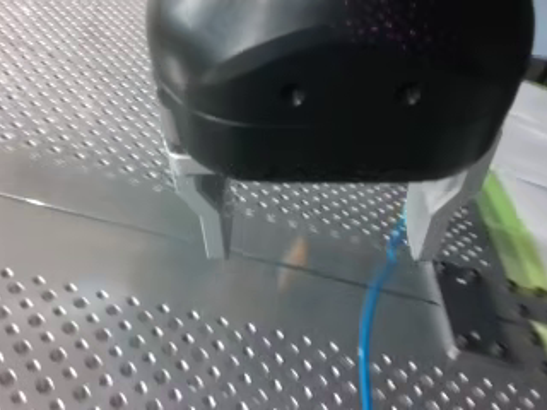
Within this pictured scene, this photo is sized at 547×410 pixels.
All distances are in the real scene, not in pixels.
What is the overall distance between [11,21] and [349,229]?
0.446m

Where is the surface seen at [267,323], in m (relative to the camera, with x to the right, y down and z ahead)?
(-0.004, 0.083, 0.361)

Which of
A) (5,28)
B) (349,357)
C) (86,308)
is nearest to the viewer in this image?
(86,308)

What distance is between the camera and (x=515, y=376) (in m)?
0.390

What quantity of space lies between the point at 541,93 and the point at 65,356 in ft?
3.266

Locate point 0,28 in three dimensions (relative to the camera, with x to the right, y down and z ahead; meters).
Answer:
(-0.296, -0.192, 0.577)

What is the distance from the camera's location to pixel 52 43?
22.96 inches

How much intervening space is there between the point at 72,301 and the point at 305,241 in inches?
7.62

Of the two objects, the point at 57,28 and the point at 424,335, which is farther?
the point at 57,28

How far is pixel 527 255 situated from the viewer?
1.733 ft

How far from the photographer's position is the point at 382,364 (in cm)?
36.2

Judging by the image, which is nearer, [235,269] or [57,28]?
[235,269]

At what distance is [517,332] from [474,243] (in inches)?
4.35

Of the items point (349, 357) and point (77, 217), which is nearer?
point (349, 357)

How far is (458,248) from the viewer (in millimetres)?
502

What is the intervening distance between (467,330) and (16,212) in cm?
35.1

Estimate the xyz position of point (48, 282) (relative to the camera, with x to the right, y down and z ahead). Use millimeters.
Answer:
(-145, 50, 337)

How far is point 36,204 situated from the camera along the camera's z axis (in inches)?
15.30

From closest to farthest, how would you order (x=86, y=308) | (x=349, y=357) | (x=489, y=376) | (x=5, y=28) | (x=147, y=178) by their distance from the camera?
(x=86, y=308) → (x=349, y=357) → (x=489, y=376) → (x=147, y=178) → (x=5, y=28)

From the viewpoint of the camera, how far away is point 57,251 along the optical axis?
0.358 meters

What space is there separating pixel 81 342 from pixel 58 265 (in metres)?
0.064

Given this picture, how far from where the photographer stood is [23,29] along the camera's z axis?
0.587 metres

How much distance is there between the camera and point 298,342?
356mm
